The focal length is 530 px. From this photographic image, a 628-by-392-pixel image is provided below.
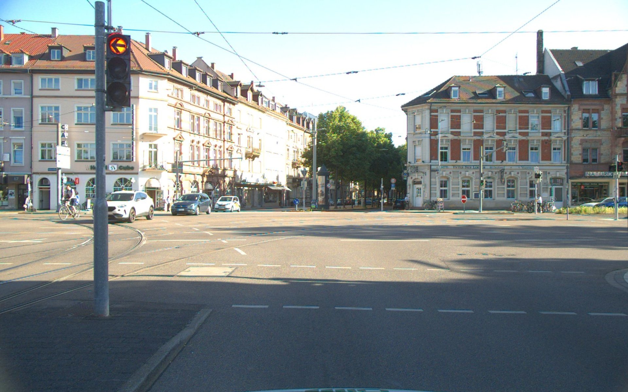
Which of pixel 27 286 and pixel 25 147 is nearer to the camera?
pixel 27 286

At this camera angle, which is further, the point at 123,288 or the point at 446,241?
the point at 446,241

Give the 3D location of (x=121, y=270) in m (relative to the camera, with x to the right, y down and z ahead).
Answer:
(-3.61, 1.36, 9.65)

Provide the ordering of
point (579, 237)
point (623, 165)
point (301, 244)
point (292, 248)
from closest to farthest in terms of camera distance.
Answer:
point (292, 248) < point (301, 244) < point (579, 237) < point (623, 165)

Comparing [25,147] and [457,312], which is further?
[25,147]

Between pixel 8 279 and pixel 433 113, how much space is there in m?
53.2

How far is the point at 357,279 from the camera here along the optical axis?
921 cm

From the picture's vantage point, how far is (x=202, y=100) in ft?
221

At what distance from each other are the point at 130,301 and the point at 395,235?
41.8 feet

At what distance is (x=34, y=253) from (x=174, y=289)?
661 cm

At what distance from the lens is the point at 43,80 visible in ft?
188

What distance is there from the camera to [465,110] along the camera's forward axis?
190ft

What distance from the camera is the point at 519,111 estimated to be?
2288 inches

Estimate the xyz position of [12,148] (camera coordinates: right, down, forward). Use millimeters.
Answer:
(-33040, -4574, 56883)

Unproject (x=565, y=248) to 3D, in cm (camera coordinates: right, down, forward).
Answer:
(702, 151, 1503)

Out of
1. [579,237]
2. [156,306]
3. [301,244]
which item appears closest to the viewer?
[156,306]

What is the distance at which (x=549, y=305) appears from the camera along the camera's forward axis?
24.4 feet

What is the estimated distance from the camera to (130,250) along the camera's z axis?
13329 mm

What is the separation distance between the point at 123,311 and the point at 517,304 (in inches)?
208

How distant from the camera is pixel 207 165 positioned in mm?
69159

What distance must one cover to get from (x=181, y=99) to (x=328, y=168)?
2065 cm

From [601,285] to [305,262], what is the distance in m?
5.55

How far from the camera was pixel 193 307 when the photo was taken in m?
6.81
